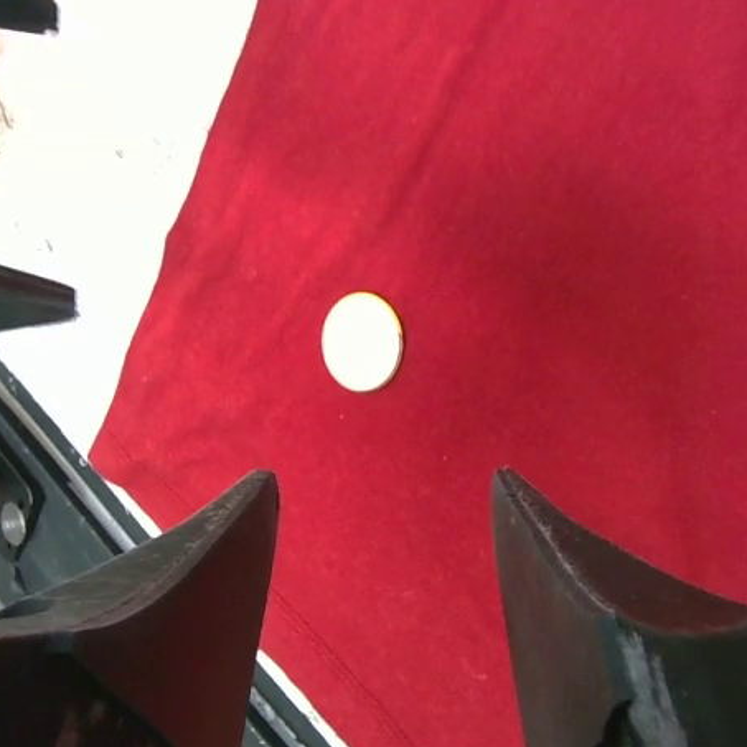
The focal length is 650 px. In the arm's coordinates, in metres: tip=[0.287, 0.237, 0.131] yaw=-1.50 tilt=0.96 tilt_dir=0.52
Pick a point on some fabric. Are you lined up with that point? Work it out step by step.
Fabric: pixel (640, 218)
Going straight down, the gripper lands at: (550, 440)
Offset right in the picture ≈ 0.034 m
Offset up in the picture ≈ 0.078 m
Picture right, in the arm's axes = (cos(yaw), sin(yaw)) = (cos(-1.50), sin(-1.50)) = (0.071, -0.997)
Picture up, in the arm's axes = (-sin(yaw), cos(yaw)) = (0.997, 0.071)
Move = offset right × picture right + offset up × picture up = 0.034 × (0.071, -0.997) + 0.078 × (0.997, 0.071) = (0.080, -0.028) m
Goal = tip + move = (0.287, 0.237) + (0.080, -0.028) = (0.367, 0.209) m
Distance to move = √(0.080² + (-0.028)²) = 0.085 m
Lined up (within 0.02 m)? 0.085 ≥ 0.02, so no
